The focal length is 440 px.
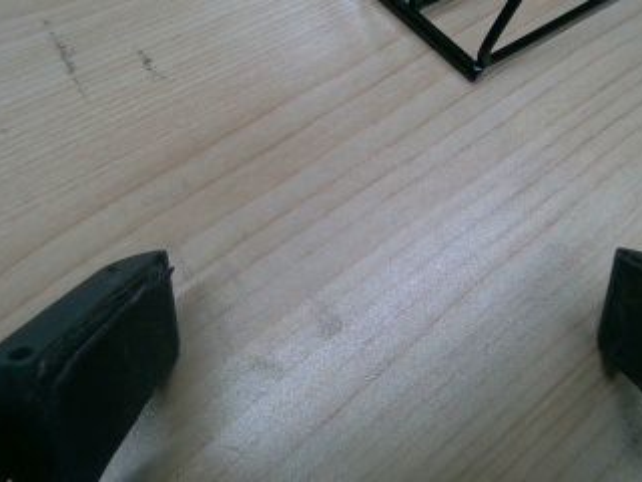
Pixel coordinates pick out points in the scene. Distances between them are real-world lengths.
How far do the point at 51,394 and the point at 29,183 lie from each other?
8.9cm

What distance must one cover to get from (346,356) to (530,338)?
42mm

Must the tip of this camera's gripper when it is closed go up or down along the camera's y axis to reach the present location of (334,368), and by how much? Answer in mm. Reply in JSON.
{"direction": "down", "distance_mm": 21}

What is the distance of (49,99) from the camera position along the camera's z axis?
0.136m

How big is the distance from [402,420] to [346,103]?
88 mm

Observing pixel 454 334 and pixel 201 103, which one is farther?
pixel 201 103

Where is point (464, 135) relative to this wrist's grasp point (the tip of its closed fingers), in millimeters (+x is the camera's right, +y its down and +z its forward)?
(26, -38, 9)

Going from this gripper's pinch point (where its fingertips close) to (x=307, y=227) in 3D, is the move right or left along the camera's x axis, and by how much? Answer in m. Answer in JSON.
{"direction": "left", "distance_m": 0.018}

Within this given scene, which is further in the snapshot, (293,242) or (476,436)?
(293,242)

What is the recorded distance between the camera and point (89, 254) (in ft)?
0.371

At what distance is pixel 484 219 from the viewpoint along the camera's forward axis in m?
0.111

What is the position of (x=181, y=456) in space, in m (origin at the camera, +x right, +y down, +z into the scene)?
(-0.029, 0.045, 0.092)

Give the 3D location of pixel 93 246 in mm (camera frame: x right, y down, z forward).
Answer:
(-58, 1, 114)

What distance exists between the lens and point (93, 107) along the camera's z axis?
5.28 inches

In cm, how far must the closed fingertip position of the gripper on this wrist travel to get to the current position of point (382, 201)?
1.8

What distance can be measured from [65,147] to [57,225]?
1.01 inches

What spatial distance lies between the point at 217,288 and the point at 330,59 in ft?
0.264

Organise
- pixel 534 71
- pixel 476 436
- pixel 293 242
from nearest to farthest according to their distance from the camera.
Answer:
pixel 476 436, pixel 293 242, pixel 534 71

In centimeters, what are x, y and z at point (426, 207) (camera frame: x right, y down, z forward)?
(2.8, -0.9, 11.3)

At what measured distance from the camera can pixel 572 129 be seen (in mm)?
121

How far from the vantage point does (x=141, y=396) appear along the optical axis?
76 mm

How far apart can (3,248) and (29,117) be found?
4.3 cm

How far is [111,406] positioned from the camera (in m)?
0.068

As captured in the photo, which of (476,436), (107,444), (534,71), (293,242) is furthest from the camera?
(534,71)

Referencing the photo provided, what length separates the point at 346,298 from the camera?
0.104 metres

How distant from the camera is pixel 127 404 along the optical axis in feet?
0.236

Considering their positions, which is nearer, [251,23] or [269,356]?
[269,356]
